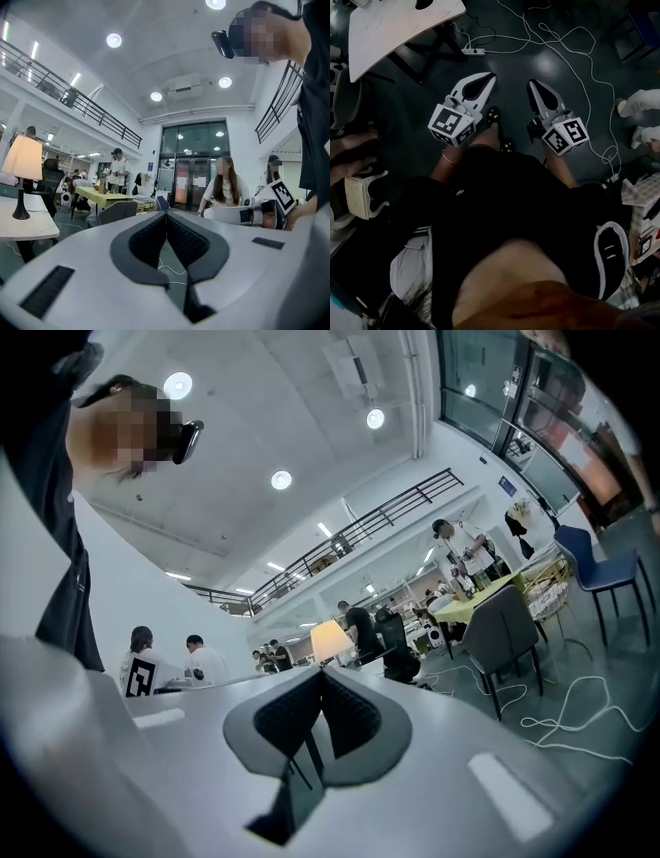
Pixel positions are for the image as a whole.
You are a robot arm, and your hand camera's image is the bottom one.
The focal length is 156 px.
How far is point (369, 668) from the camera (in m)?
0.947
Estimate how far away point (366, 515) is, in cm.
395.5
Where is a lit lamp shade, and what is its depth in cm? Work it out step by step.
Position in the image: (330, 640)
Edge pixels: (319, 624), (335, 655)
Apparent size = √((335 - 319)² + (655 - 624)²) = 35 px
Real size ≈ 16.8 cm
Depth = focal length × real size / apparent size = 156 × 16.8 / 35 = 74.9 cm
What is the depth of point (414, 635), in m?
3.143
